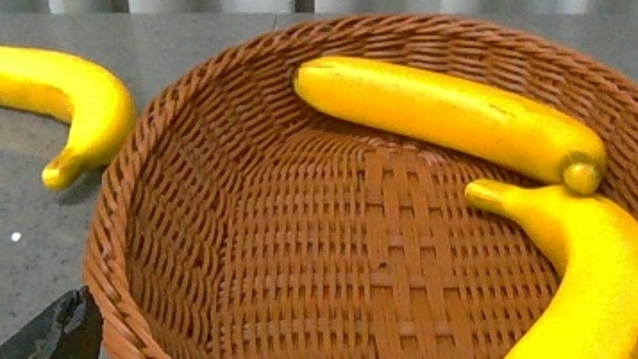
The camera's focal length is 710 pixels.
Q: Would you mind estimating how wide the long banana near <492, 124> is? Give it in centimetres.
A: A gripper closing on the long banana near <492, 124> needs an opening of about 4 cm.
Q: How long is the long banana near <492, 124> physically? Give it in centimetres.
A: A ruler laid along the long banana near <492, 124> would read about 18 cm.
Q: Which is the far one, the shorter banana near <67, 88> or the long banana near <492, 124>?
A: Between the long banana near <492, 124> and the shorter banana near <67, 88>, the one that lies farther from the camera is the shorter banana.
